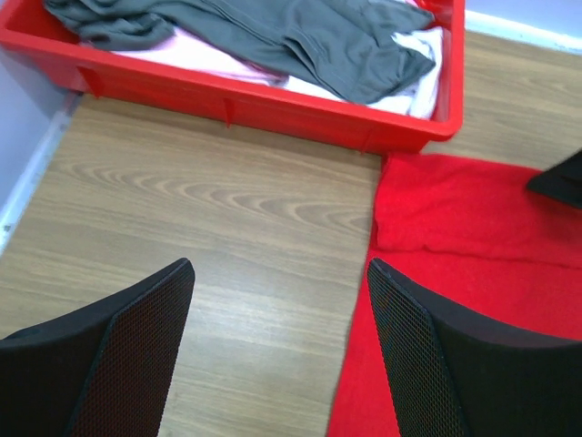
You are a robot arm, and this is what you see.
> Turning the photo upside down by spinning it 180 degrees, on which side would the red tray at pixel <31, 32> appear, right or left?
Right
> Which direction, right or left, would a camera pan that heads away from the red cloth at pixel <459, 225>?
Left
